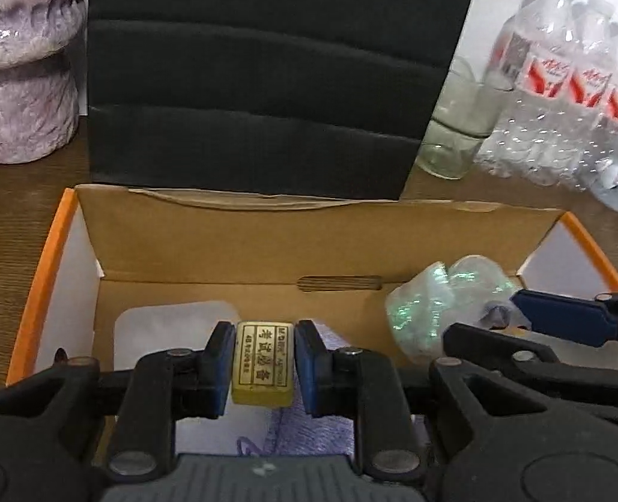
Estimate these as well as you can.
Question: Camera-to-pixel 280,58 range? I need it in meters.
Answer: 0.282

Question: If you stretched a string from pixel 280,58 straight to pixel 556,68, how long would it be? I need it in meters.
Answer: 0.280

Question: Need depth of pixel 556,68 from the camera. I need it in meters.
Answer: 0.364

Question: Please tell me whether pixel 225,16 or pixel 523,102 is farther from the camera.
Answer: pixel 523,102

